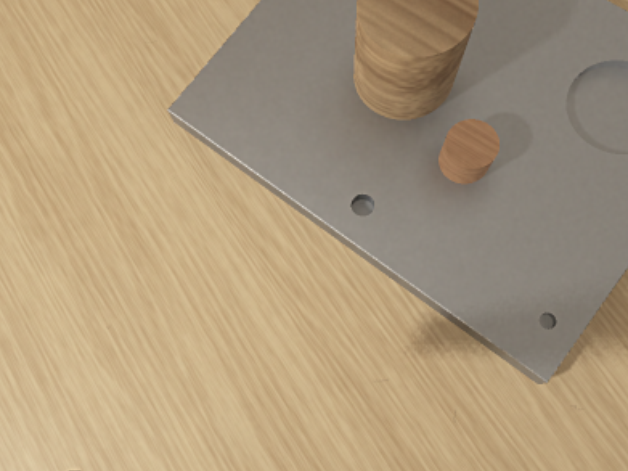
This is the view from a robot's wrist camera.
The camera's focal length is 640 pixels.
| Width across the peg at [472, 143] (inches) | 0.8 |
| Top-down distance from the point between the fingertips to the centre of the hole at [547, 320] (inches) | 4.3 |
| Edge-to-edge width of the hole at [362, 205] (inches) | 0.4 |
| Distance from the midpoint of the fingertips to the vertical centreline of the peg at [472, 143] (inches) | 5.4 |
